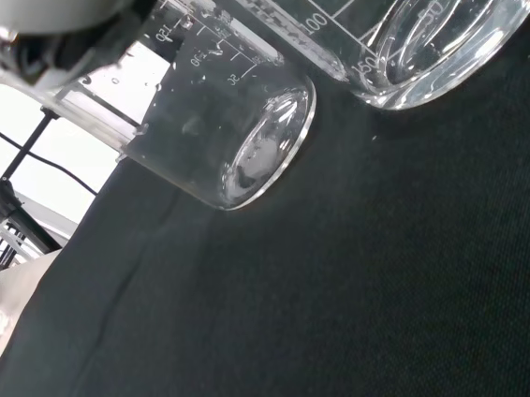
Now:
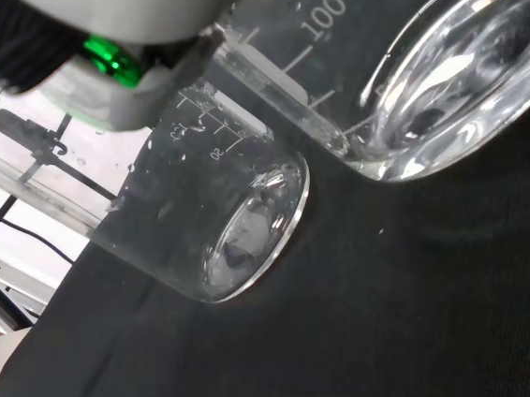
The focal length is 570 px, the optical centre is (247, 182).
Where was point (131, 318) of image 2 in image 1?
[157, 230]
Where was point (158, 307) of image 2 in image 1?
[181, 219]
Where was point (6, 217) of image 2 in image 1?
[32, 150]
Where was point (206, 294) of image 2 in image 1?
[224, 202]
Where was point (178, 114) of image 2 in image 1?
[198, 40]
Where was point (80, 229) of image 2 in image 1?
[114, 144]
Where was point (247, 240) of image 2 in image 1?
[259, 155]
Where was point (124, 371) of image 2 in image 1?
[152, 272]
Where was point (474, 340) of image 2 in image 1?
[437, 214]
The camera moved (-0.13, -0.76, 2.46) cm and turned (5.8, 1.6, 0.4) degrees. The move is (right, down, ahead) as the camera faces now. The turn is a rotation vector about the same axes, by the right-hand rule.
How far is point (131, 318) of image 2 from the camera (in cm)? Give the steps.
Match in image 1: (157, 230)
Lens distortion: small
With the camera's turn undone = (157, 230) rotated by (-5.8, -1.6, -0.4) degrees = (140, 290)
Disparity in y = 290 - 318 = -28 px
Pixels from centre = 290 - 182 = 108 px
Depth = (focal length · move down - pixels from centre · move ahead) / disparity = (570 · (-0.76) - 108 · 2.46) / (-28) = (-433.2 - 265.68) / (-28) = -698.88 / (-28) = 25.0 cm
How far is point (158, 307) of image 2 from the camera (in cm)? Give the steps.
Match in image 1: (181, 219)
Lens distortion: small
With the camera's turn undone = (181, 219) rotated by (-5.8, -1.6, -0.4) degrees = (164, 278)
Disparity in y = 278 - 307 = -29 px
Pixels from centre = 278 - 182 = 96 px
Depth = (focal length · move down - pixels from centre · move ahead) / disparity = (570 · (-0.76) - 96 · 2.46) / (-29) = (-433.2 - 236.16) / (-29) = -669.36 / (-29) = 23.1 cm
